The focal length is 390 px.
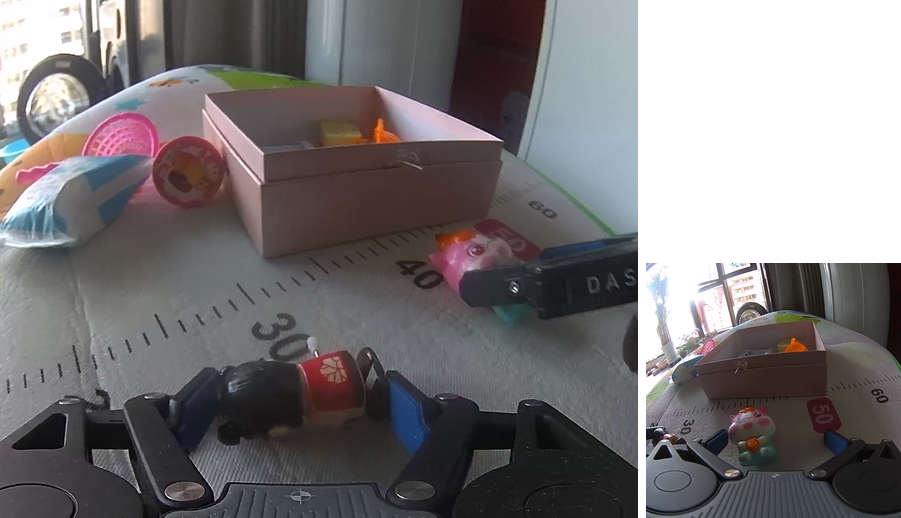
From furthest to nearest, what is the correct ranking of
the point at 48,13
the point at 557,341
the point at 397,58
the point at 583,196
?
the point at 48,13 → the point at 397,58 → the point at 583,196 → the point at 557,341

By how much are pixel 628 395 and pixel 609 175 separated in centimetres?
49.0

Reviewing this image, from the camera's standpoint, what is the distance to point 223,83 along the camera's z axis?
538 mm

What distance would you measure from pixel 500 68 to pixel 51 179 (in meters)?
0.994

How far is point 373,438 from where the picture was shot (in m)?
0.145

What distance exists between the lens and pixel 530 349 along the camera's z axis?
7.48 inches

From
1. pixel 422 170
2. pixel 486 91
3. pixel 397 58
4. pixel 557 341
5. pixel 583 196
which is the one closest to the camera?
pixel 557 341

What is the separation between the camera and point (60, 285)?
20.7cm

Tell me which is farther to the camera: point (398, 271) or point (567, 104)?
point (567, 104)

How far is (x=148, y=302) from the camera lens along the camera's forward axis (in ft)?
0.662

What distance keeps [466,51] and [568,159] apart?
1.693 ft

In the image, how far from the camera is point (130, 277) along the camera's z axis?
0.716ft

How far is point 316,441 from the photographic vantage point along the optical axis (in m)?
0.143

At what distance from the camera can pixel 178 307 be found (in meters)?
0.200

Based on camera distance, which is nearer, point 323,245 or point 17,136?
point 323,245

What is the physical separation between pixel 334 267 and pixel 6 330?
0.205m

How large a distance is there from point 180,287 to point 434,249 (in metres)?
0.168

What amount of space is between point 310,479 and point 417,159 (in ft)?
0.649

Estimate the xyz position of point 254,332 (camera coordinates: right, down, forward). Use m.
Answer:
(-0.032, 0.036, 0.190)

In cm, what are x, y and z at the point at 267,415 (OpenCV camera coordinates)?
(-1.7, 5.2, 12.1)

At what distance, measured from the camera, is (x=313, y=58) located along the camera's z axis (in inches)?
29.64

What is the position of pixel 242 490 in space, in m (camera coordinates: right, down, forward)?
(-0.013, 0.041, 0.059)

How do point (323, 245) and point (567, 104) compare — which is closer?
point (323, 245)
